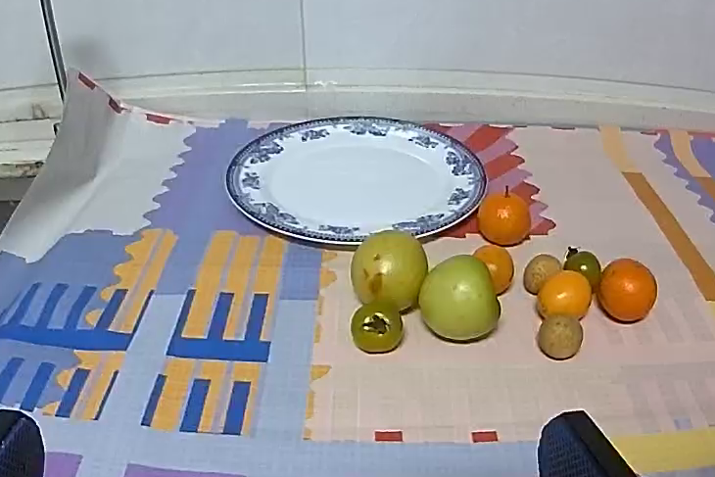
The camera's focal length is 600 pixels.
the larger orange citrus at x=626, y=290 ↔ the small brown round fruit at x=559, y=336 distance: 6.1cm
the yellow-green round fruit at x=390, y=269 ↔ the small green tomato at x=374, y=325 distance: 3.5cm
the green apple-like fruit at x=456, y=300 width (real): 4.8cm
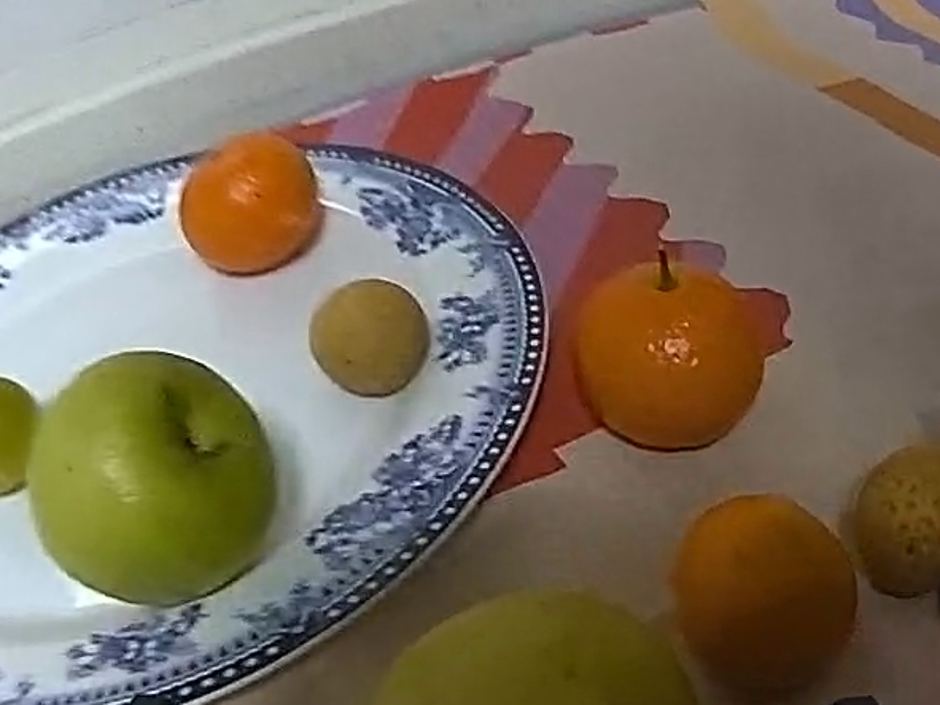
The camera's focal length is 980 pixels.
the blue-patterned plate at x=450, y=392 ↔ the orange at x=247, y=201 distance: 9.1cm
the green apple at x=151, y=475 ↔ the brown longan at x=366, y=331 distance: 6.9cm
the orange at x=247, y=201 width (real): 4.0cm
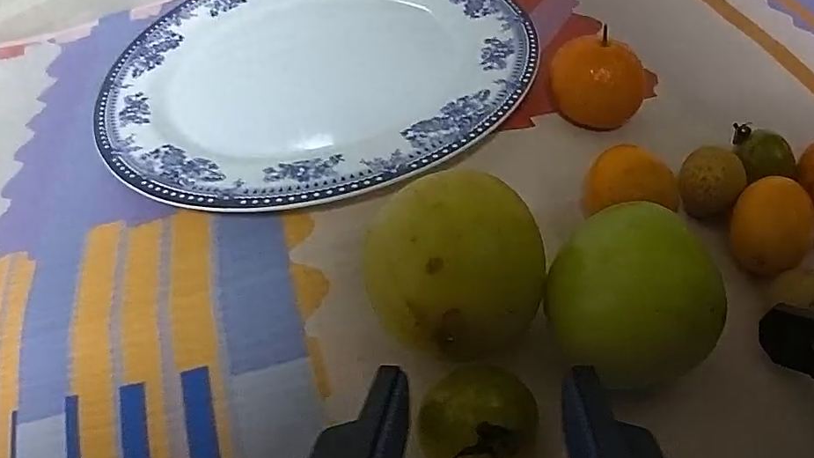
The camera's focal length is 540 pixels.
the green apple at x=634, y=295 ↔ the bright patterned mat at x=52, y=315 distance: 19.5cm
the stemmed orange at x=597, y=82 ↔ the blue-rimmed plate at x=140, y=108 distance: 20.5cm
the stemmed orange at x=597, y=82 width (real): 4.1cm
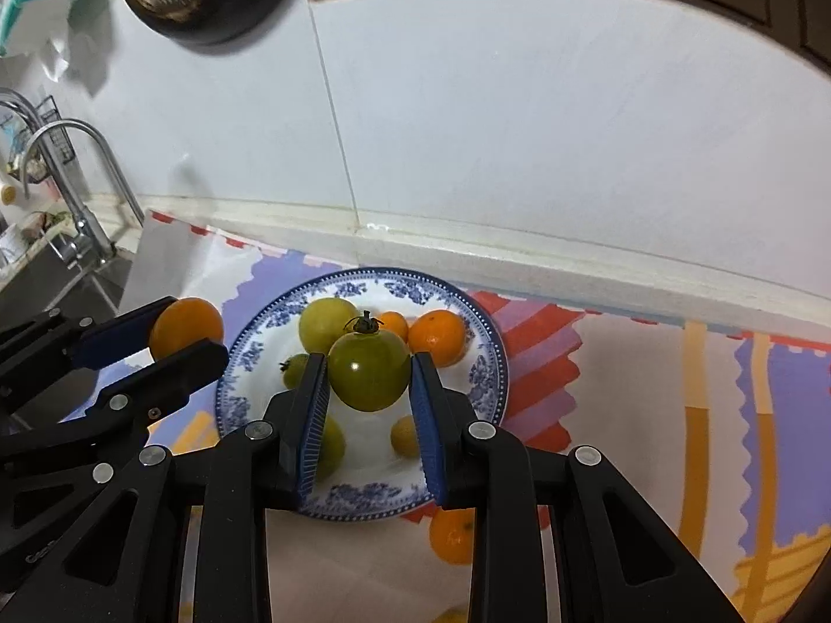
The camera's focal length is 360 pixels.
the tap at x=72, y=191 ↔ the green tomato at x=370, y=370 distance: 61.1cm
the plate at x=487, y=378 ↔ the yellow-green fruit at x=327, y=324 distance: 11.8cm
